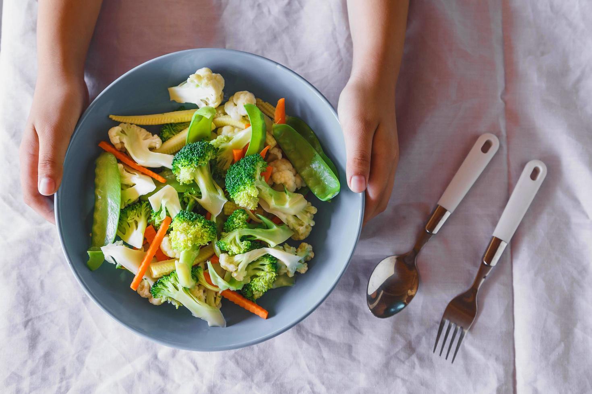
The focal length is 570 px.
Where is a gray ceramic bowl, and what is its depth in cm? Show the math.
Position in the image: (152, 101)
Opposite edges: (152, 61), (259, 342)
Size in pixels = sqrt((259 - 152)^2 + (342 - 61)^2) = 301 px
Actual size: about 23.3 cm
Depth = focal length * actual size / size in pixels = 570 * 23.3 / 301 = 44.1 cm
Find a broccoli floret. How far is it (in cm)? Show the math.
Position in the image: (268, 197)
Opposite edges: (228, 168), (311, 227)
Size in pixels = sqrt((311 - 228)^2 + (227 - 168)^2) = 102 px
Actual size: about 7.7 cm
Depth = focal length * actual size / size in pixels = 570 * 7.7 / 102 = 43.0 cm
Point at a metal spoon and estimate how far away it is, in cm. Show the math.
Position in the image: (403, 267)
Opposite edges: (375, 315), (492, 134)
Size in pixels = sqrt((492 - 375)^2 + (315 - 134)^2) = 216 px
Actual size: about 18.4 cm
Depth = focal length * actual size / size in pixels = 570 * 18.4 / 216 = 48.6 cm
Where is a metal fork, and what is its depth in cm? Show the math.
Position in the image: (492, 255)
Opposite edges: (440, 355), (540, 162)
Size in pixels = sqrt((540 - 440)^2 + (355 - 162)^2) = 217 px
Actual size: about 18.6 cm
Depth = focal length * actual size / size in pixels = 570 * 18.6 / 217 = 48.9 cm
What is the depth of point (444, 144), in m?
0.503
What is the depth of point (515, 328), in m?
0.490
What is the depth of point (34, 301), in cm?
48.5
